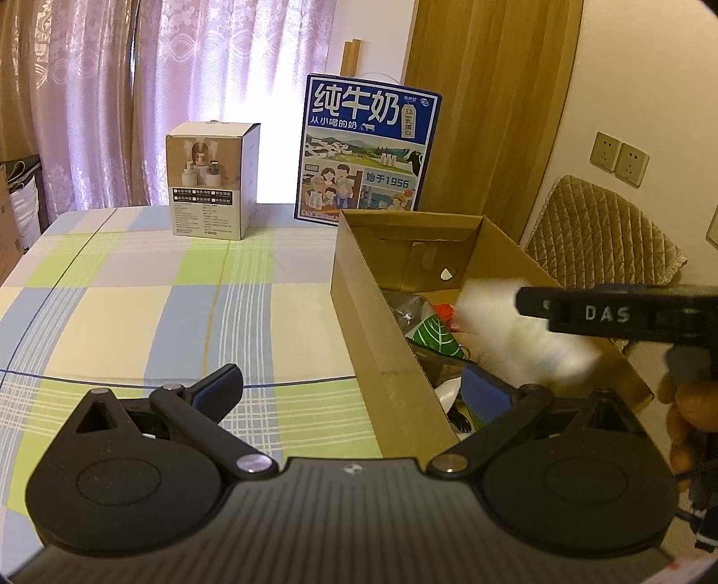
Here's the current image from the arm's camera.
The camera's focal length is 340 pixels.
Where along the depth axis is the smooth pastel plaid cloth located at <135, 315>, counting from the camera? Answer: 35.2 cm
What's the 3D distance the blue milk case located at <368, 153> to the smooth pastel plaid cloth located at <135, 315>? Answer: 42.4 cm
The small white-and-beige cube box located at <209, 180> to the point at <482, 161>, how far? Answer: 60.4 cm
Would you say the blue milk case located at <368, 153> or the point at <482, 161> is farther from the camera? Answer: The point at <482, 161>
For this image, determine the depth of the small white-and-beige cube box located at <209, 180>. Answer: 45.5 cm
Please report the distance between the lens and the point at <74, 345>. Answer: 28.9 cm
